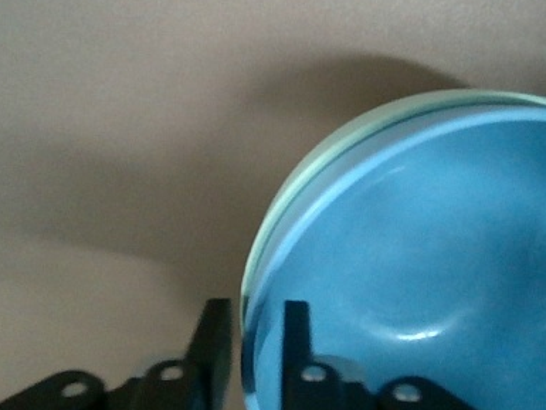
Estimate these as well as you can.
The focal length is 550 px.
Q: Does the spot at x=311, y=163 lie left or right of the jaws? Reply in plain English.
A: To line up with the spot at x=311, y=163, the gripper must shift right.
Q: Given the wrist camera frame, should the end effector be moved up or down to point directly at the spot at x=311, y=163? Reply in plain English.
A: To point straight at the spot at x=311, y=163, the robot's hand shifts in its camera picture up.
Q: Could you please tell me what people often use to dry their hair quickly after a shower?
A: A hair dryer
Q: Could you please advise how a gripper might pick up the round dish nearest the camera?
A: Place one finger on each side of the rim, then close gently and lift steadily.
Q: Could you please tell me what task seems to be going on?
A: Grasping stacked dishes by the rim
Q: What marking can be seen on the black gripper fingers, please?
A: Round holes or screw-like spots
